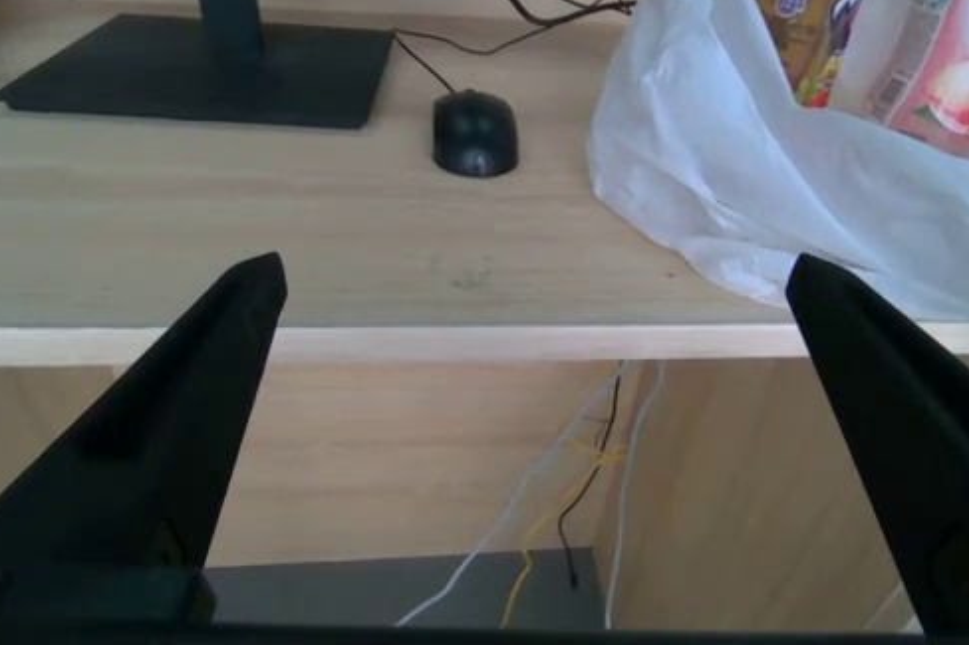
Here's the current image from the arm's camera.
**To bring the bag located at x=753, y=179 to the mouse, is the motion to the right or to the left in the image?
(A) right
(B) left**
(B) left

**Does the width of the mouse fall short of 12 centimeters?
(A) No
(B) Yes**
(B) Yes

